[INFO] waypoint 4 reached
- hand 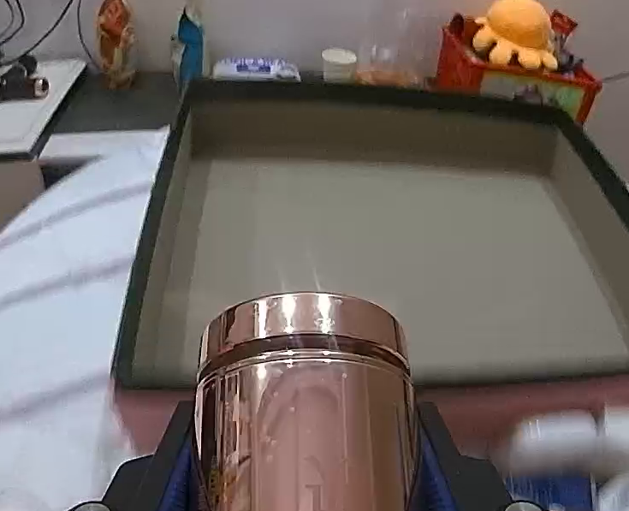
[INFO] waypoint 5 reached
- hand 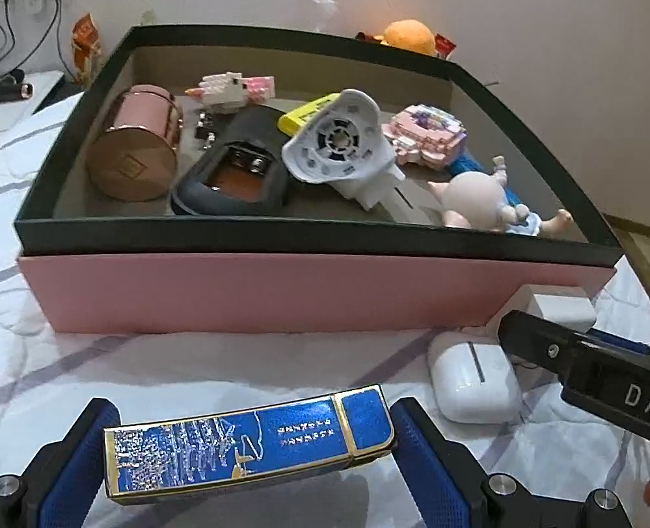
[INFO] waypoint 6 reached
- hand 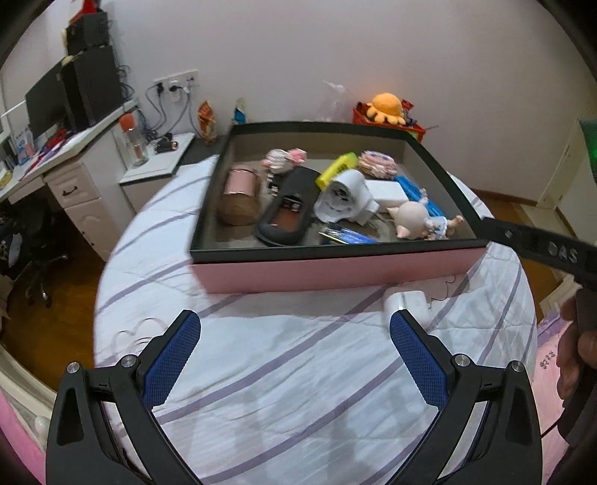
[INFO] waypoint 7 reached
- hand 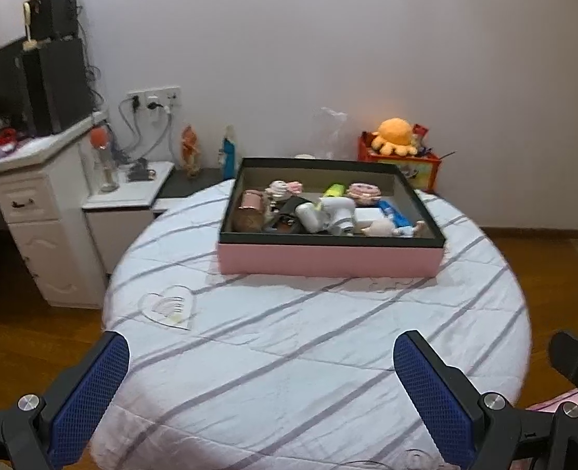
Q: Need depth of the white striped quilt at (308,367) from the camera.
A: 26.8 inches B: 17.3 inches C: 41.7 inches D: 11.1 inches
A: D
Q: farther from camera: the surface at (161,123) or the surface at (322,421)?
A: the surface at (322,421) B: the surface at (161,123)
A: B
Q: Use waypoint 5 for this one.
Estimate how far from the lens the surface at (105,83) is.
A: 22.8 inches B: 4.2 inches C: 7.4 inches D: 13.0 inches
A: C
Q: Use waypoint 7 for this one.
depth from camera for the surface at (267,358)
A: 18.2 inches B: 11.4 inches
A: B
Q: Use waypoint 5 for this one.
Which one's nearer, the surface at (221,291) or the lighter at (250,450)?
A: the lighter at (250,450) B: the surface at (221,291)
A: A
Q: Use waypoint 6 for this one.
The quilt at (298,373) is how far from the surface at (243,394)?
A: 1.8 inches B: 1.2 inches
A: A
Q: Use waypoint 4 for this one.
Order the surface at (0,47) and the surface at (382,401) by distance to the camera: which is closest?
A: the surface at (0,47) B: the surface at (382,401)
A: B
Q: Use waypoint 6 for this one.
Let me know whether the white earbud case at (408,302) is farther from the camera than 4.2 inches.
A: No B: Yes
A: B
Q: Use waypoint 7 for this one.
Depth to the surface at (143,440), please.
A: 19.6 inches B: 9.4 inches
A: B
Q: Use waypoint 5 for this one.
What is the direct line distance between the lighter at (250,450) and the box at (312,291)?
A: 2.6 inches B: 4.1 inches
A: A
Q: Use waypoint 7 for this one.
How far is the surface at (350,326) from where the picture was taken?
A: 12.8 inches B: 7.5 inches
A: A
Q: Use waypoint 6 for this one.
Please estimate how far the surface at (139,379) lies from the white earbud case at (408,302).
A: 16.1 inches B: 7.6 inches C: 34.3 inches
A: B
